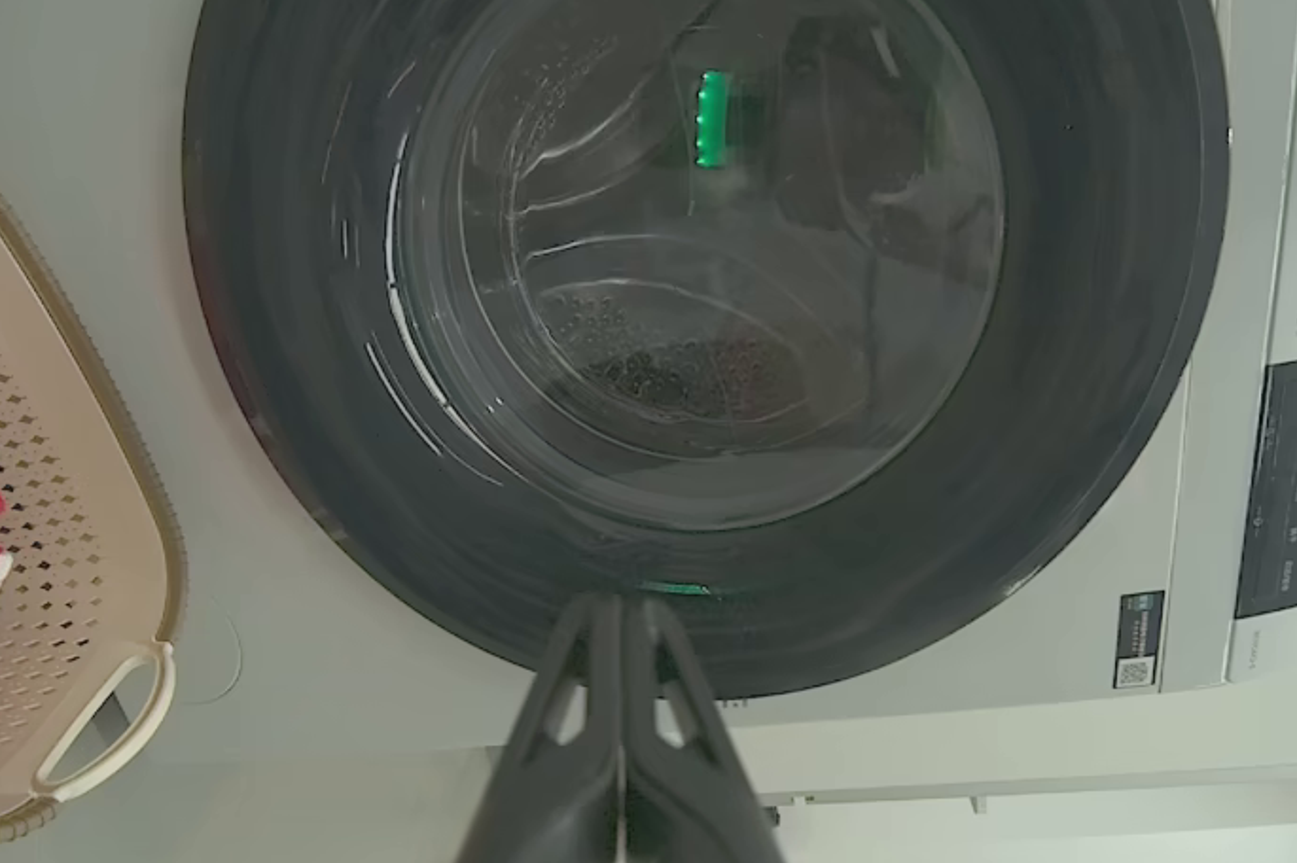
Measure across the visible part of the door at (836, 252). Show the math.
Physical size ≈ 46.6 cm
Edges: (192, 252), (1216, 252)
Size in the image = 1216 - 192 = 1024 px
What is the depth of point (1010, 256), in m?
0.432
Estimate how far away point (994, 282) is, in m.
0.443
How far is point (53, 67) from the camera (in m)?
0.431
